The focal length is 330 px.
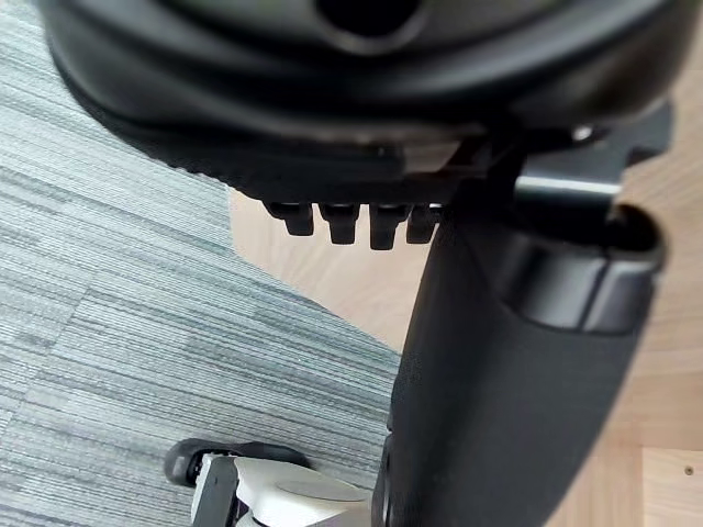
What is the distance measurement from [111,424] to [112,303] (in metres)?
0.16

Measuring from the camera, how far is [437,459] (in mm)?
61

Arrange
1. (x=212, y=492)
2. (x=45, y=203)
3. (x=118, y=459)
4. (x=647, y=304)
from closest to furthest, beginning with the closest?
1. (x=647, y=304)
2. (x=212, y=492)
3. (x=118, y=459)
4. (x=45, y=203)

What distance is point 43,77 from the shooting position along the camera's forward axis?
20.94 inches

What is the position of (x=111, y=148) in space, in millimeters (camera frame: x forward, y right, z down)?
(530, -412, -212)

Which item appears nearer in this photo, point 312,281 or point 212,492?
point 212,492

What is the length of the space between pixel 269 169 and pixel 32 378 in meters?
0.56

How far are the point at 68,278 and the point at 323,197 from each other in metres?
0.56

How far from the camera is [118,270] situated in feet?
1.57

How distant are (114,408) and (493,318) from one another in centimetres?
54.4

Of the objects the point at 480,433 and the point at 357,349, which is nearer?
the point at 480,433

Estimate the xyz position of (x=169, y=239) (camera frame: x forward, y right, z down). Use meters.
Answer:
(0.514, -0.307, -0.061)

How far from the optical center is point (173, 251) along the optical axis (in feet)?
1.68

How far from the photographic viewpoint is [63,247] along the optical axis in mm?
468

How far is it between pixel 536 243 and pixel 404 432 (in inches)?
1.90

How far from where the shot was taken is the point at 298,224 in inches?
4.88

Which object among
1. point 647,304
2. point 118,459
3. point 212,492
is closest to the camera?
point 647,304

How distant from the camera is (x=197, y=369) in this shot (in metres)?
0.47

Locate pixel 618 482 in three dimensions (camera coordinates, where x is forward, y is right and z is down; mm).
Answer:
(524, 418, 335)

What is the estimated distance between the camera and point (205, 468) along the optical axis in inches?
14.26

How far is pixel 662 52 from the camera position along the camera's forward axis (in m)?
0.04

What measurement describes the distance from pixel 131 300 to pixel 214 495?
0.30 m
